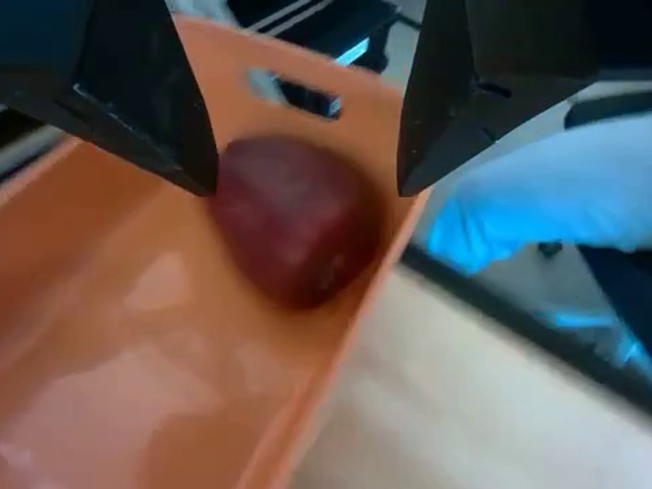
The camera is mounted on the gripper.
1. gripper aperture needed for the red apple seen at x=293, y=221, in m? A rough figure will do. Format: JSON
{"result_m": 0.08}
